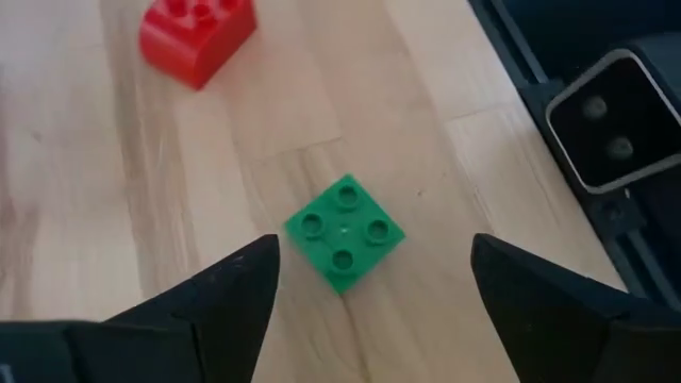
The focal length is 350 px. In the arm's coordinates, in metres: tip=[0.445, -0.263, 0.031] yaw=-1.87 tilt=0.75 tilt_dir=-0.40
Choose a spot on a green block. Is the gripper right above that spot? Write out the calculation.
Green block: at (345, 233)
Spot straight below the gripper: (368, 263)
Offset right in the picture: about -0.009 m
Offset up in the picture: about 0.011 m
Picture right, in the arm's axes = (cos(yaw), sin(yaw)) = (cos(-1.87), sin(-1.87)) = (-0.295, -0.956)
Picture up, in the arm's axes = (-sin(yaw), cos(yaw)) = (0.956, -0.295)
Move = offset right * picture right + offset up * picture up = -0.009 * (-0.295, -0.956) + 0.011 * (0.956, -0.295) = (0.013, 0.005) m
Target = tip + move = (0.445, -0.263) + (0.013, 0.005) = (0.458, -0.258) m
Length of the move = sqrt(0.013^2 + 0.005^2) = 0.014 m
Lined up (within 0.02 m)? 0.014 < 0.02, so yes
